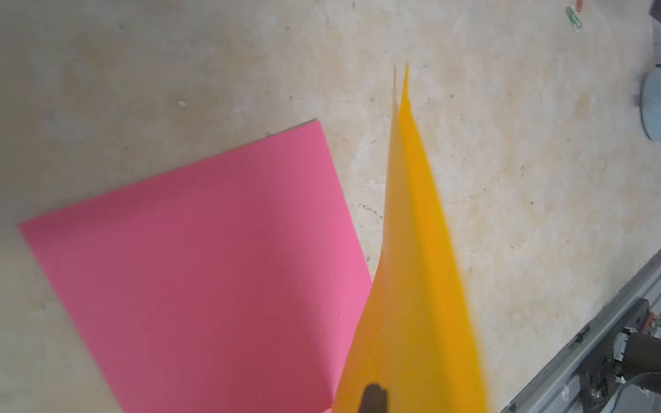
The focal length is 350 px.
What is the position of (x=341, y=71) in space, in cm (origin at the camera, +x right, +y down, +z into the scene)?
(0.8, -8.1, 22.8)

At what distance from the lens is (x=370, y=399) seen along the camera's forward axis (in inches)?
3.38

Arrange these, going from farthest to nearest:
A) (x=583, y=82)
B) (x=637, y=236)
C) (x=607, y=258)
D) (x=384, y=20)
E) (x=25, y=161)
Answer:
1. (x=637, y=236)
2. (x=607, y=258)
3. (x=583, y=82)
4. (x=384, y=20)
5. (x=25, y=161)

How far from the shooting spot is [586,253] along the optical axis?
39.4 cm

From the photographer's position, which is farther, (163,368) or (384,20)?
(384,20)

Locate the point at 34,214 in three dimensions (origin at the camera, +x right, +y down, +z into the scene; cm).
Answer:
(-12.0, 0.3, 16.4)

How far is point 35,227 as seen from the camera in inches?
6.44

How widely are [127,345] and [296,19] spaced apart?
183 mm

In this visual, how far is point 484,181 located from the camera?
29.9 cm

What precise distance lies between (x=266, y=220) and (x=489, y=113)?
217 mm

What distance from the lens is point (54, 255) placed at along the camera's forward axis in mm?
167

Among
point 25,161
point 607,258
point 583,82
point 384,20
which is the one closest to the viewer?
point 25,161

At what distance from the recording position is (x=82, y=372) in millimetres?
174

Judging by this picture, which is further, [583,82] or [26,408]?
[583,82]

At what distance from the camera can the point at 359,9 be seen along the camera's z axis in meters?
0.232

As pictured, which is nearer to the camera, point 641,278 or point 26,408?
point 26,408

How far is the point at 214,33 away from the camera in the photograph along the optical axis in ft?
0.629

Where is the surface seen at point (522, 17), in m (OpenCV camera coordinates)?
(0.187, -0.172, 0.316)

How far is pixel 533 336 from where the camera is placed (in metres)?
0.346

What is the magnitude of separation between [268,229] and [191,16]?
0.362 ft

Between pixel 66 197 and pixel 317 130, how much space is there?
12.3 centimetres

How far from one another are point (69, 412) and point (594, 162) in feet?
1.663

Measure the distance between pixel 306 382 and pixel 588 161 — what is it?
0.396 meters
